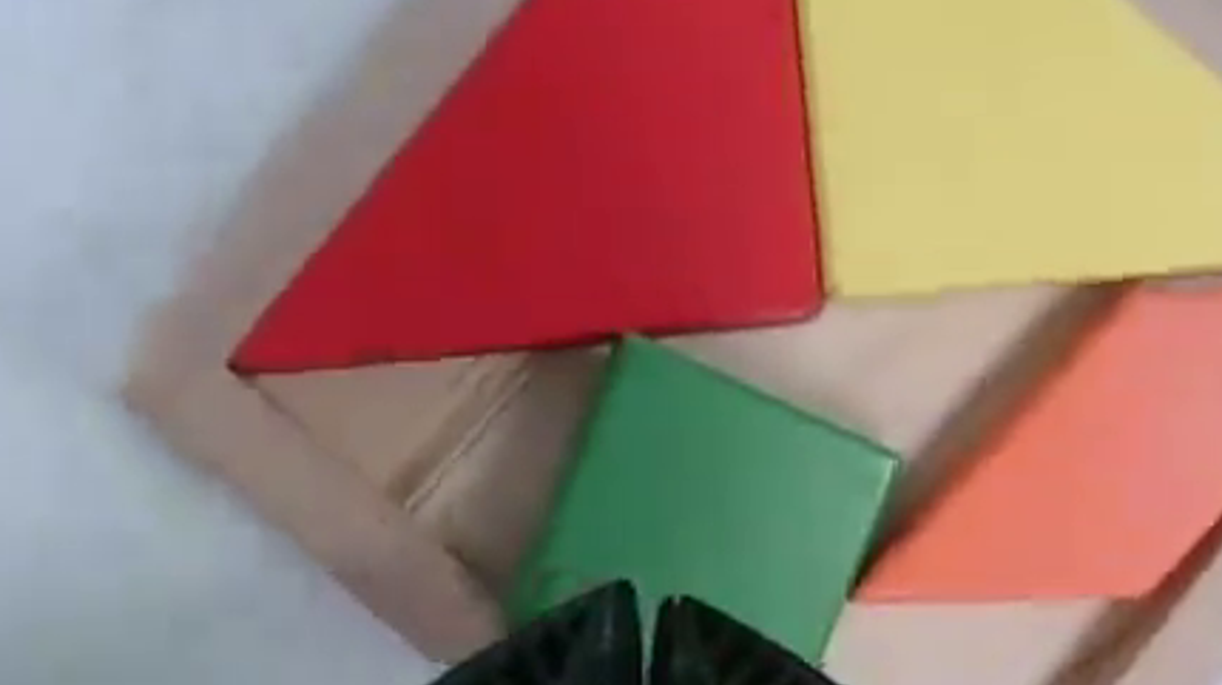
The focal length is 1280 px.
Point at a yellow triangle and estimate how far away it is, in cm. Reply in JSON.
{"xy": [1010, 69], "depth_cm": 14.9}
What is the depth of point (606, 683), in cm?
11.6
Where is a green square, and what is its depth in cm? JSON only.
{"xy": [711, 498], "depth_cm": 14.8}
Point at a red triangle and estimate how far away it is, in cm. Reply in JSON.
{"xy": [615, 152], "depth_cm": 14.9}
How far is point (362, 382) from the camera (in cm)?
15.5
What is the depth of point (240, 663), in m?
0.156
